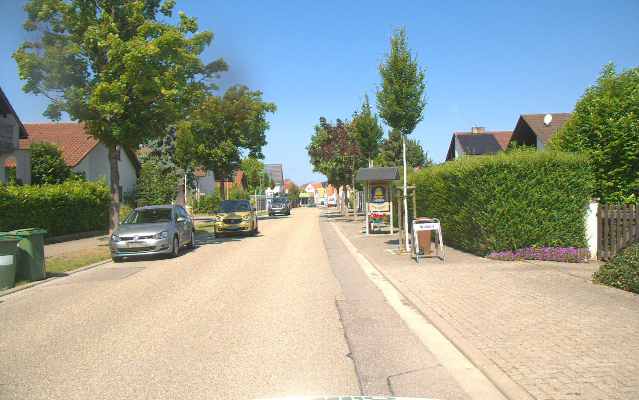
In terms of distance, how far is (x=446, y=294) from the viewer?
8565 millimetres

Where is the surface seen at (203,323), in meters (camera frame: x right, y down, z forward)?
(-1.50, 1.49, 6.66)

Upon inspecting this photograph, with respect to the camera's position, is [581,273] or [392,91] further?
[392,91]

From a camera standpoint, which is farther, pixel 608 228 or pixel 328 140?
pixel 328 140

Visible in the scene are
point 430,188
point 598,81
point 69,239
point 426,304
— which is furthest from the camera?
point 69,239

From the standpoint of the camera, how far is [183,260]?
14.3 metres

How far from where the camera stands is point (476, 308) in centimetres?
735

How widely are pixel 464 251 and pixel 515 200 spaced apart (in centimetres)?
229

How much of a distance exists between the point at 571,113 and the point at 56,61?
16459 millimetres

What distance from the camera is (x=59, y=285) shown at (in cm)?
1071

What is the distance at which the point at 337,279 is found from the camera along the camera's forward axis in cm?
1055

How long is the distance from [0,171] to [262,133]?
21.6 meters

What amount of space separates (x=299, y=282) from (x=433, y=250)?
603 centimetres

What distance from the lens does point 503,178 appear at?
12.8m

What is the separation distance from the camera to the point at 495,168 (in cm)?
1280

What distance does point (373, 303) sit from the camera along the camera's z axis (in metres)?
7.95

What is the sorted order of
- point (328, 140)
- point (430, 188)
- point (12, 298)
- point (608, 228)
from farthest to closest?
point (328, 140) > point (430, 188) > point (608, 228) > point (12, 298)

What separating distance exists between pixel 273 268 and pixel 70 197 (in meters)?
15.0

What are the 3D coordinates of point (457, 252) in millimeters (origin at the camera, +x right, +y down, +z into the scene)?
(3493, 1402, 14147)

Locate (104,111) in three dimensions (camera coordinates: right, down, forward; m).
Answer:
(-6.62, -2.43, 16.12)

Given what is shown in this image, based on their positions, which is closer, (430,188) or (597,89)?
(597,89)

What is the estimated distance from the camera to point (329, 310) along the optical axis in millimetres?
7386

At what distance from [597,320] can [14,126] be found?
24.4 m
